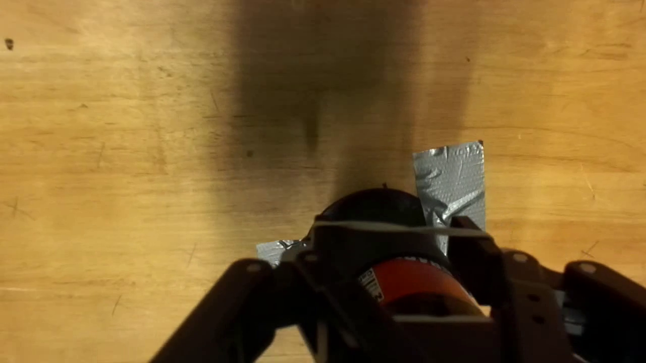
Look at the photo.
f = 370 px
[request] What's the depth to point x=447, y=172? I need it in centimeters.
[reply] It's 25.4cm away.
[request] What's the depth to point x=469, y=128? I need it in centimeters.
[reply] It's 24.6cm away.
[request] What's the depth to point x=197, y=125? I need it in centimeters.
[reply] It's 22.9cm away.
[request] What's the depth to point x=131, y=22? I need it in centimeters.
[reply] It's 20.7cm away.
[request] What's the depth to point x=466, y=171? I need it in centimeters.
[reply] It's 25.5cm away.
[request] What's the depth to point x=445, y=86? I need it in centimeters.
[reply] It's 23.6cm away.
